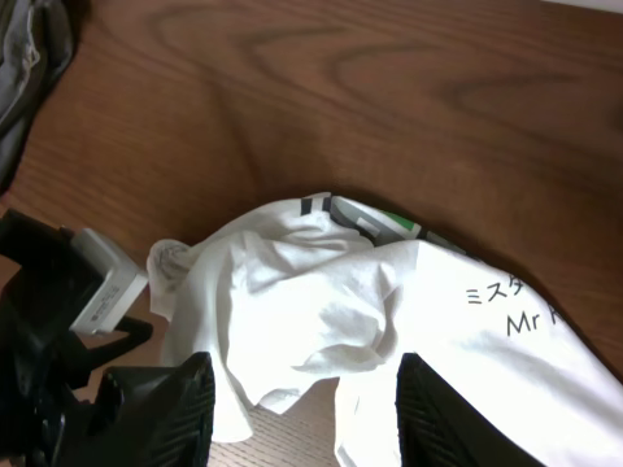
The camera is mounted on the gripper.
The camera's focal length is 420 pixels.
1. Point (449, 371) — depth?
30.7cm
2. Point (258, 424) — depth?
33.1cm
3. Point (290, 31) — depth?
40.4cm
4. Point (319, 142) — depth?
37.4cm
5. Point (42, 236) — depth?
21.2cm
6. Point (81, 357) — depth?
22.3cm
